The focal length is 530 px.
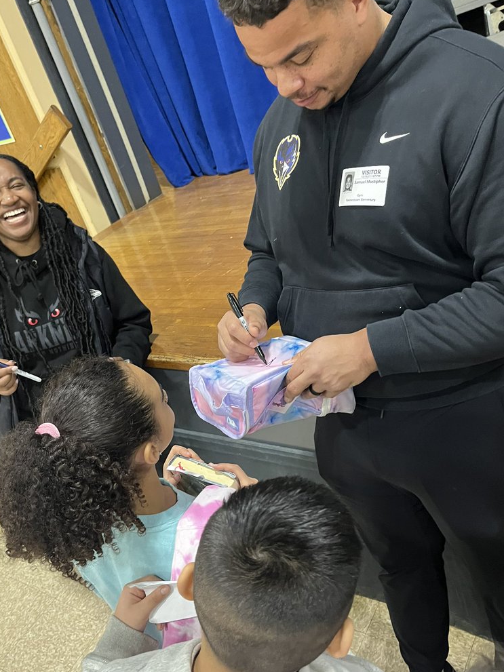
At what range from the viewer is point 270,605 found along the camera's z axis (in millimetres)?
614

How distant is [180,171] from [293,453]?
2.66 m

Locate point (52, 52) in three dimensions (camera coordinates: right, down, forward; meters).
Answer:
(-1.13, -1.60, 3.08)

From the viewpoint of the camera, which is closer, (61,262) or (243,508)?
(243,508)

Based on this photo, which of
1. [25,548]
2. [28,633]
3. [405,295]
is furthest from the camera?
[28,633]

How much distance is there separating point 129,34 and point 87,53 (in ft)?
1.35

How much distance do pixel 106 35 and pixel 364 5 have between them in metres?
3.20

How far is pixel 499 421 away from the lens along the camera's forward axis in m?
0.90

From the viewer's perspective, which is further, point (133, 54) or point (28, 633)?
point (133, 54)

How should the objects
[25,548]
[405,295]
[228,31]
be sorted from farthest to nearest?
[228,31], [25,548], [405,295]

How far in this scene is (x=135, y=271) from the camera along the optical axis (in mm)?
2631

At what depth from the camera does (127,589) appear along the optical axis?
98 centimetres

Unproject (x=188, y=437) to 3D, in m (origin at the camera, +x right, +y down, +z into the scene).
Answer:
(-0.23, 0.37, 1.93)

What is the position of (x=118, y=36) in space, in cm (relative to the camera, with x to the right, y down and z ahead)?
(-85, -189, 345)

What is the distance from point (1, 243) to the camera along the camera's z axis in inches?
65.7

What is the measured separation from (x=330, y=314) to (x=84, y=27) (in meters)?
2.99

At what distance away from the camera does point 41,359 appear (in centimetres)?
170

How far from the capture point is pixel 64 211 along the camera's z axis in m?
1.75

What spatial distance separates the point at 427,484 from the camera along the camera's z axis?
0.96 metres

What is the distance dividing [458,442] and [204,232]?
2.06 m

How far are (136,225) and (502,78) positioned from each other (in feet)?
9.08

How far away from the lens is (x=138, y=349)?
1.72m

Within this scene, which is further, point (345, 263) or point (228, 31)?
point (228, 31)
